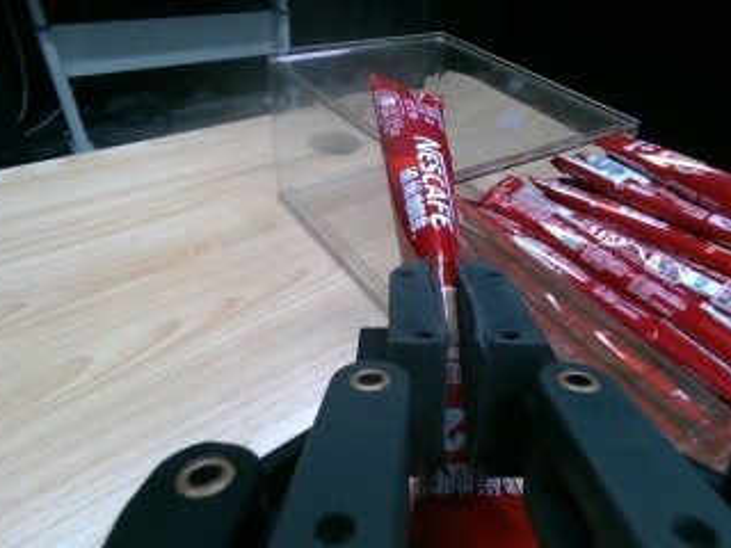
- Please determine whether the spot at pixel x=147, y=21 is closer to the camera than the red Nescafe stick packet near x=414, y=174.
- nope
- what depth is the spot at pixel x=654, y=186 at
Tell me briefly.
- 0.252 metres.
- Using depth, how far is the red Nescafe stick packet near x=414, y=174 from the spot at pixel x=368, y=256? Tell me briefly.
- The distance is about 0.162 metres.
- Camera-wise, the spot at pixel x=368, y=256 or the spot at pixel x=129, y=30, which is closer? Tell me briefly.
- Closer: the spot at pixel x=368, y=256
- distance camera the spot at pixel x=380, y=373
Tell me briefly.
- It's about 0.073 metres away.
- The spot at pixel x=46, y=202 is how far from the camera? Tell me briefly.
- It's about 0.381 metres away.
